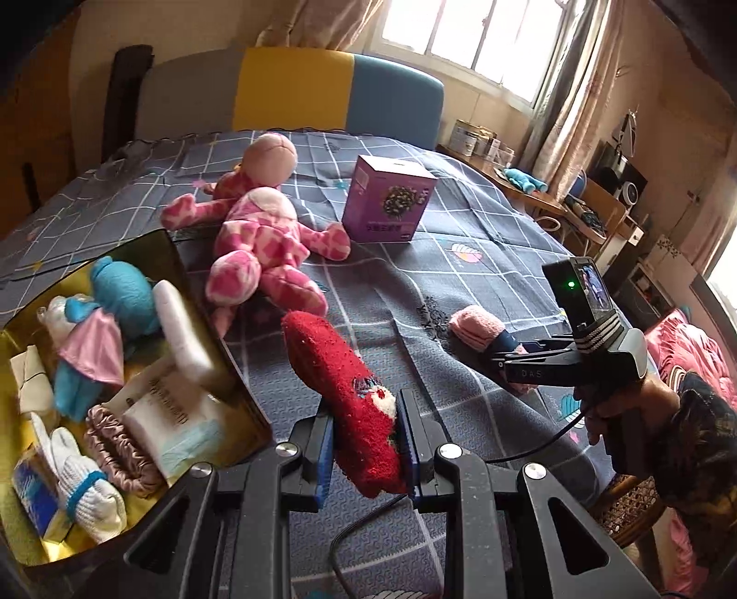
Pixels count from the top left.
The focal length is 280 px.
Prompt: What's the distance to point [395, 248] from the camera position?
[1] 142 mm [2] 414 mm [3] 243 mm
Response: 2

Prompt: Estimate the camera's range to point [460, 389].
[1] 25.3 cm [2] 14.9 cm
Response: 1

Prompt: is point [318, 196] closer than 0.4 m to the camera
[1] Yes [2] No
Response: 2

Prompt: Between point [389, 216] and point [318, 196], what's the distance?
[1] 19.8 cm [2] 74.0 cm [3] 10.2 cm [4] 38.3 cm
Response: 1

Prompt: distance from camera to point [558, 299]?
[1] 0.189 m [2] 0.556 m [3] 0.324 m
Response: 1

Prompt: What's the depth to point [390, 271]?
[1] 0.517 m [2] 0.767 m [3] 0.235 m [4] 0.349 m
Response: 4

